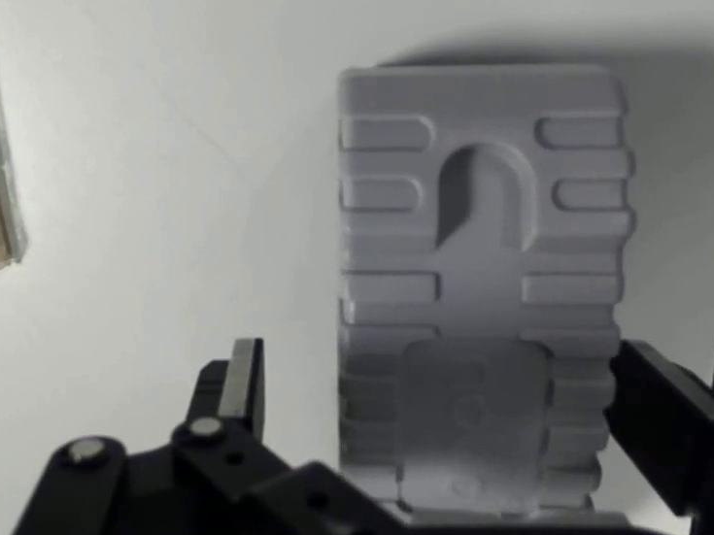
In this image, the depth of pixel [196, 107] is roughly 17.1 cm.
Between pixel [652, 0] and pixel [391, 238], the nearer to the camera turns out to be pixel [391, 238].
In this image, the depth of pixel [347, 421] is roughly 13.8 cm.
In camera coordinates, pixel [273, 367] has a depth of 19.4 cm.
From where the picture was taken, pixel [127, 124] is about 17.3 cm away.
